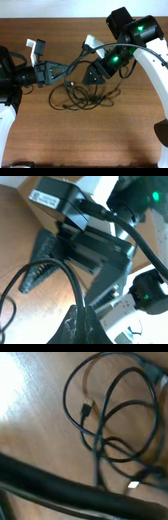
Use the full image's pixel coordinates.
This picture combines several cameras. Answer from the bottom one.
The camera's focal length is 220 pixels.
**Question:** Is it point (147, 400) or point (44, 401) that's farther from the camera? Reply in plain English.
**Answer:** That would be point (44, 401).

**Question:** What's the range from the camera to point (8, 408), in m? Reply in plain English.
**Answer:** Looks like 0.438 metres.

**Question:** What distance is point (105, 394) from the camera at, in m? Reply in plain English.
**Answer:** Approximately 0.365 metres.

